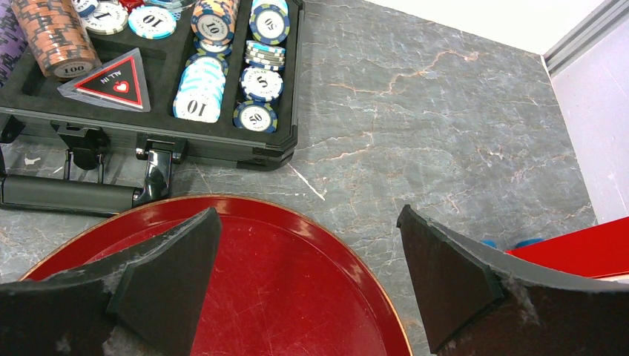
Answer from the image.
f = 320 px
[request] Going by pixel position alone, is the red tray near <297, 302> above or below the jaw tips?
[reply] Below
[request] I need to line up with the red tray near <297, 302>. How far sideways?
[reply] Left by 1.1 centimeters
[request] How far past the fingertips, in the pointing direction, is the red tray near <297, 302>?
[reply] 0.6 centimeters
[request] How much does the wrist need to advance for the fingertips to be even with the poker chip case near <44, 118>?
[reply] 10.0 centimeters
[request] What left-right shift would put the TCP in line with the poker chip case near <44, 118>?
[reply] Left by 19.5 centimeters
